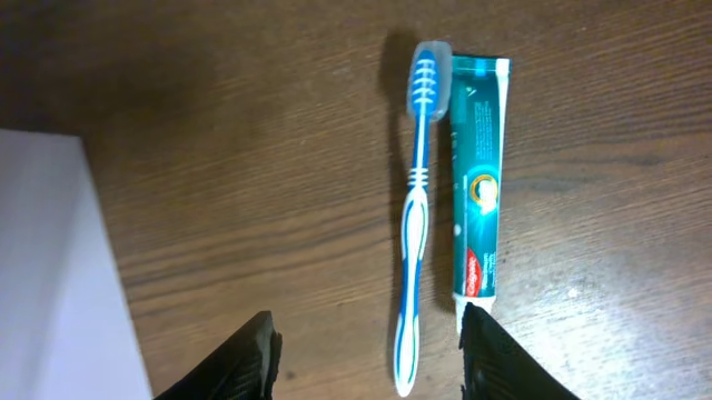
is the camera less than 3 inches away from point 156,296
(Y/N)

N.

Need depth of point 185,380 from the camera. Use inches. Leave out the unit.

2.4

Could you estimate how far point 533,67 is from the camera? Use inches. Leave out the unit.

7.7

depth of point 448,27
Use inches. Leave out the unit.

7.6

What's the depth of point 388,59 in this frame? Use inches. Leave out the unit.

7.6

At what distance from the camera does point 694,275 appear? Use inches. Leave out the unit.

8.1

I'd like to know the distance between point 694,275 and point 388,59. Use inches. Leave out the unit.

8.4

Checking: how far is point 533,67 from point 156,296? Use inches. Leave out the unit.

9.8

